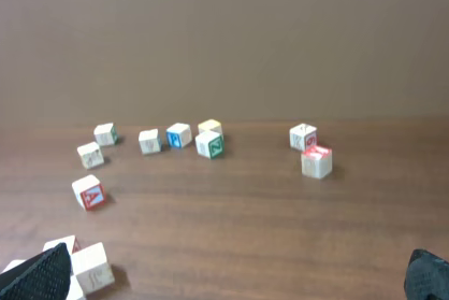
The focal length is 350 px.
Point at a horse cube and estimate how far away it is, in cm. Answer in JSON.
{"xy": [178, 132], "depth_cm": 57.5}
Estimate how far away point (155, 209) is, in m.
0.44
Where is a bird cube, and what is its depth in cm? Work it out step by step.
Location: (92, 271)
Endpoints: (84, 248), (100, 288)
Apparent size = √((100 − 84)² + (288 − 248)²) = 43 px
True size ≈ 4.1 cm
Depth = focal length × true size ÷ apparent size = 350 × 4.1 ÷ 43 = 33.4 cm
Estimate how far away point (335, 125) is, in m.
0.58
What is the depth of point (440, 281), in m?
0.08
